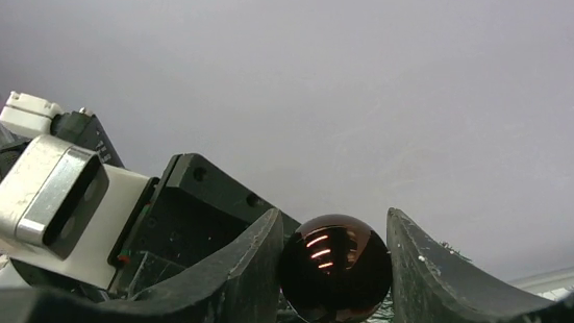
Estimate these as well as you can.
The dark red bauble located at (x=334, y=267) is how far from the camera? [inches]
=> approx. 4.7 in
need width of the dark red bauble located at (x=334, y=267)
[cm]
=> approx. 3.4 cm
